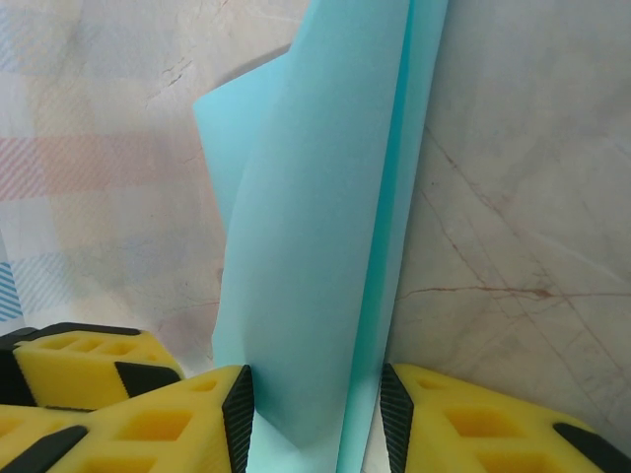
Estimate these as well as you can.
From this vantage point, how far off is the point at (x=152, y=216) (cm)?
16.9cm

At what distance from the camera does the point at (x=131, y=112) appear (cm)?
16.2cm

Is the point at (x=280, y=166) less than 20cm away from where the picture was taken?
Yes

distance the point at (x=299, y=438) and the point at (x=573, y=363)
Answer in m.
0.067m

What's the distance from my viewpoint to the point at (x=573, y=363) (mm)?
65mm

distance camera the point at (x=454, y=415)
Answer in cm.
6.9cm

